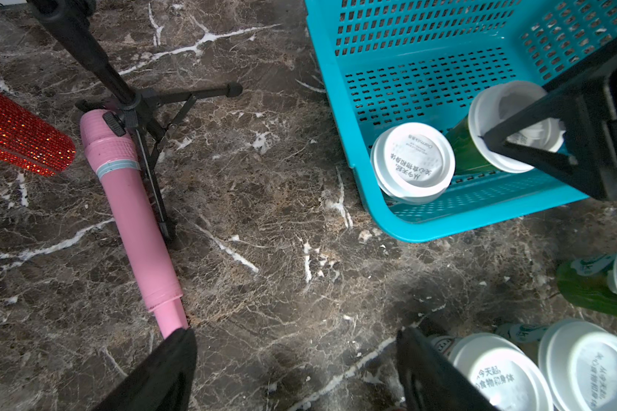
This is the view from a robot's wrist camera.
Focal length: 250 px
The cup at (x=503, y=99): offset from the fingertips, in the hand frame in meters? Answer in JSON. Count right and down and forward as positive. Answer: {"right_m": 0.172, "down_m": -0.063, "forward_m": 0.155}
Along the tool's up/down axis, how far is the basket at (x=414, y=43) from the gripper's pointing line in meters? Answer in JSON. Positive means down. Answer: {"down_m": -0.109}
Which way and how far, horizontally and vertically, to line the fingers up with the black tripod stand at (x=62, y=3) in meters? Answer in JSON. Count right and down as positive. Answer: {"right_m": -0.137, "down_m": -0.117}
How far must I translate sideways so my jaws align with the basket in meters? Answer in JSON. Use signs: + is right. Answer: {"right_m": 0.160}
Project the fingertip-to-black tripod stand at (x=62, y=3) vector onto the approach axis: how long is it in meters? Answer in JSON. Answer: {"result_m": 0.116}
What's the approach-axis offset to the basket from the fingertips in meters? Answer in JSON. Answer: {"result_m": 0.323}
